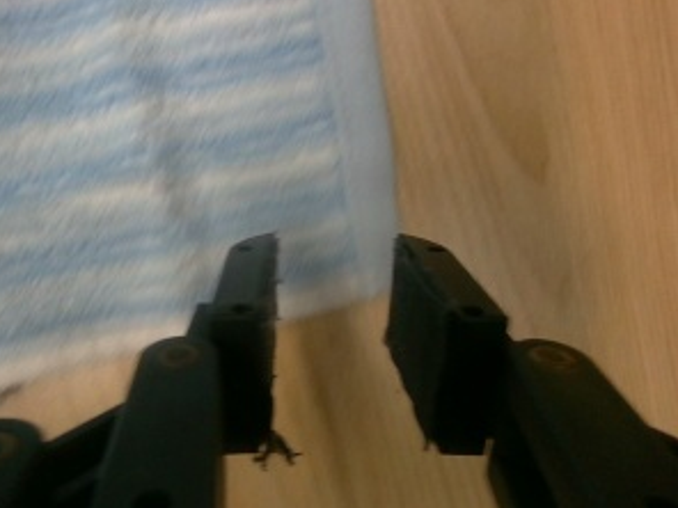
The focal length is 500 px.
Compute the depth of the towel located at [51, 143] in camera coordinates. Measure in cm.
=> It's 11.5 centimeters away.
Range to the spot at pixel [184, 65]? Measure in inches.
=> Its depth is about 4.7 inches.
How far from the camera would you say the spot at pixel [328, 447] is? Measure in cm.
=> Depth: 14.5 centimeters.
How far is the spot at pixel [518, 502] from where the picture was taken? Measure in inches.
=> About 2.7 inches.
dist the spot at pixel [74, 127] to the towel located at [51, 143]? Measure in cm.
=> 0.7 centimeters
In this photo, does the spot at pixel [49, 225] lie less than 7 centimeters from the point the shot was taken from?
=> No
